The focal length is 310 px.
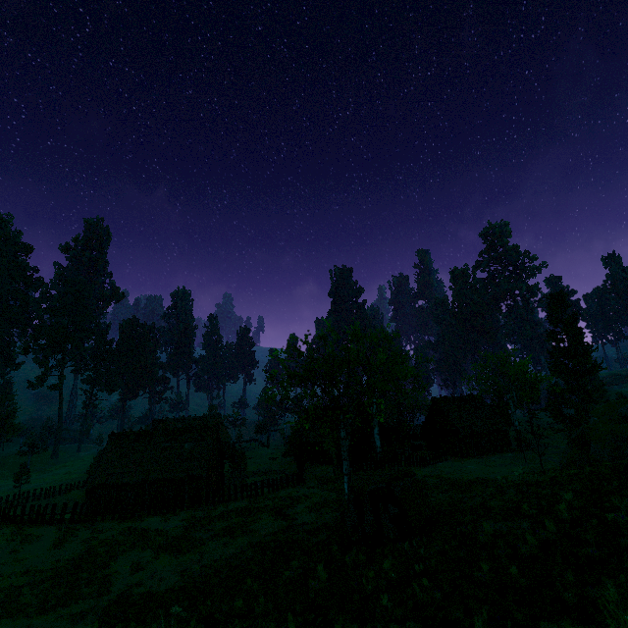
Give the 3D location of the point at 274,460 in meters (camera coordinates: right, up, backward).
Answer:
(-6.54, -24.15, -51.69)

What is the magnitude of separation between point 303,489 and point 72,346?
58.9 metres

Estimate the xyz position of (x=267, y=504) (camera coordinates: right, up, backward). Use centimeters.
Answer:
(-356, -1459, -2400)

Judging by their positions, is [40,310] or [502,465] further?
[40,310]

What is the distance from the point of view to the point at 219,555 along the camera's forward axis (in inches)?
634

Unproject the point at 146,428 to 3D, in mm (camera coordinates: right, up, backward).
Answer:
(-34366, -23482, -64500)

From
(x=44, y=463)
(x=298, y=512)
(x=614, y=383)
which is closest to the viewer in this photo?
(x=298, y=512)

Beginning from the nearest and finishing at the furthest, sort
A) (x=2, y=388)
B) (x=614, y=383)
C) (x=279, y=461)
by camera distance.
(x=279, y=461) < (x=2, y=388) < (x=614, y=383)

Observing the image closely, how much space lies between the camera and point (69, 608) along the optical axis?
1325 cm

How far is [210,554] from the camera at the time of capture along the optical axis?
16484 mm

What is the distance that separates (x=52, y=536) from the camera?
2005 cm

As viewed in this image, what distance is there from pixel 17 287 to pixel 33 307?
542 cm

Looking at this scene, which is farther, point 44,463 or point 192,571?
point 44,463

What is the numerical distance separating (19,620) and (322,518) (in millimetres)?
14060

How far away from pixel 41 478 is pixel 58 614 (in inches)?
1904

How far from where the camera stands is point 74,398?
254ft

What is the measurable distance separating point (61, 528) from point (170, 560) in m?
10.6

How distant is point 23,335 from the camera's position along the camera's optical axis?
7219 centimetres

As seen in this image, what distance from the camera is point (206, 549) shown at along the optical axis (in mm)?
17312

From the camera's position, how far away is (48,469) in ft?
177

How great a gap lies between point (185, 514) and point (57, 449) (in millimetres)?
53668

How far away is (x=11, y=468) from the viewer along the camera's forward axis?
52.6 meters

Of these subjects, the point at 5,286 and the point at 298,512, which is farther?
the point at 5,286
